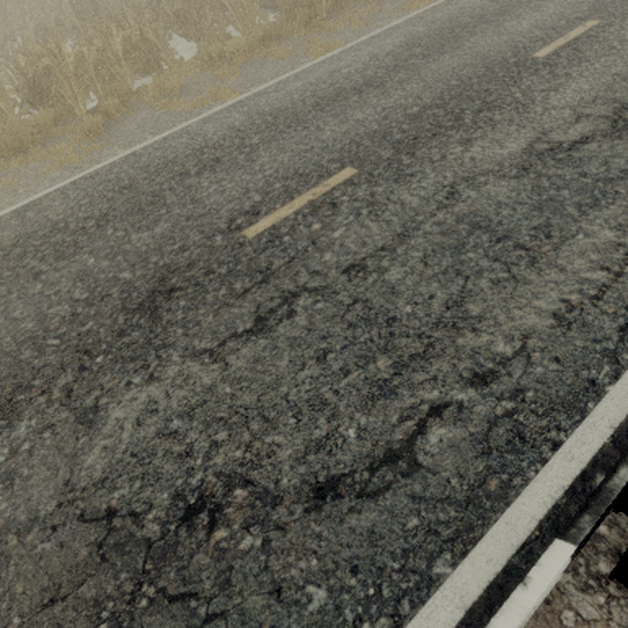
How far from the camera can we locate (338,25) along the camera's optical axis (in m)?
11.9

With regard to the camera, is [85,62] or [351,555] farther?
[85,62]

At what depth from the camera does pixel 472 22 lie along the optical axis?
33.3ft

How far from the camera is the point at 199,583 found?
329 centimetres

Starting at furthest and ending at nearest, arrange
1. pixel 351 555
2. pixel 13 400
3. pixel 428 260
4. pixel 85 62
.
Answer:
pixel 85 62 > pixel 428 260 > pixel 13 400 > pixel 351 555

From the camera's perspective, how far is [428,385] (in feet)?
13.9

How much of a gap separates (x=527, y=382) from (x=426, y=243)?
176 centimetres

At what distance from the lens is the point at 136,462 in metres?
3.87

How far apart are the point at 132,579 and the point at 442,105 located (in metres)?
7.02

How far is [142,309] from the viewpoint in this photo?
506cm

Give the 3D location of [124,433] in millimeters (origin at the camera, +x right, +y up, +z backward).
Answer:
(-1519, -943, -4046)

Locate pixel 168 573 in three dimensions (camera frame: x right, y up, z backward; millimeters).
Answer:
(-941, -1643, -3334)

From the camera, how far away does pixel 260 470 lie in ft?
12.5

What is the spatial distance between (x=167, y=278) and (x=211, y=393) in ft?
5.49

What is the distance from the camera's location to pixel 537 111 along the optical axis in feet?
23.5

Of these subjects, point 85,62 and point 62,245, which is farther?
point 85,62

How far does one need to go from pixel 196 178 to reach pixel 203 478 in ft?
14.7

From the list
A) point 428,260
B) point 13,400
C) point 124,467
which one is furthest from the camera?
point 428,260

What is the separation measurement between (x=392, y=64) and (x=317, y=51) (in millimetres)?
2329

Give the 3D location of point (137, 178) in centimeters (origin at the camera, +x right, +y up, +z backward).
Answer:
(-258, 198, -720)

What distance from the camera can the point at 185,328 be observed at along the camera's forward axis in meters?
4.82

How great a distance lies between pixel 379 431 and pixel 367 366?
1.97 feet

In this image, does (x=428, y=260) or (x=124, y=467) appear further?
(x=428, y=260)
